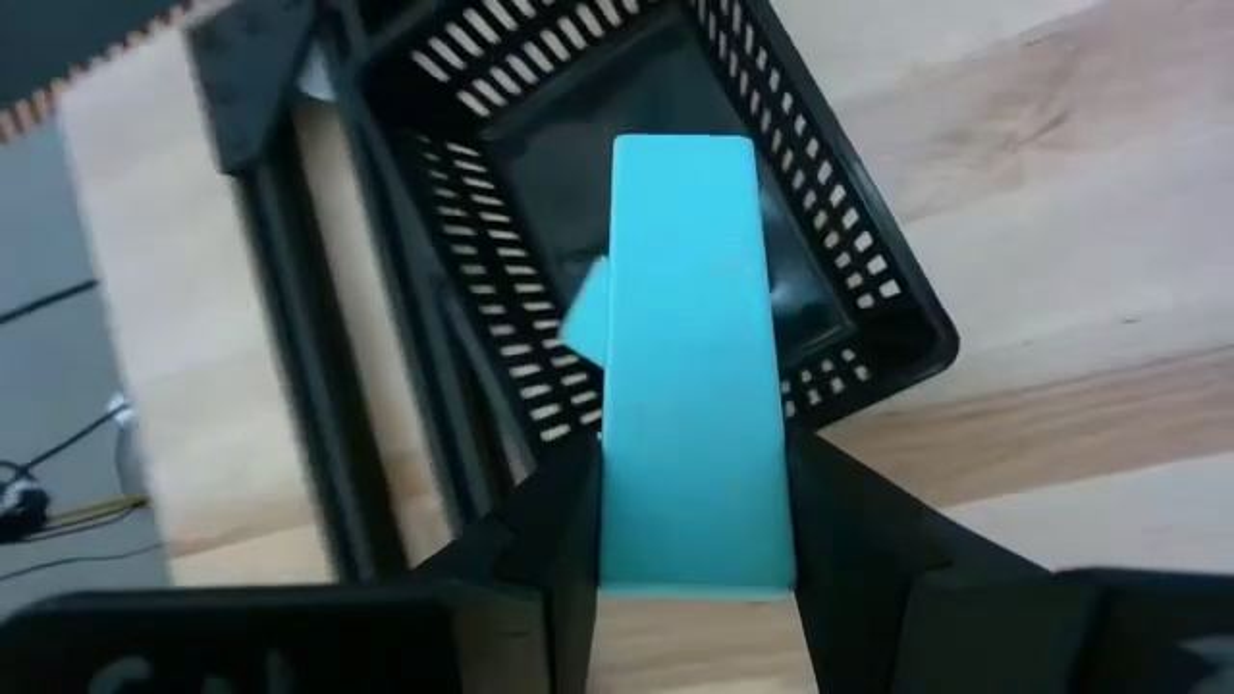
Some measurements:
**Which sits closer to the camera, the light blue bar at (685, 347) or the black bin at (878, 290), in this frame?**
the light blue bar

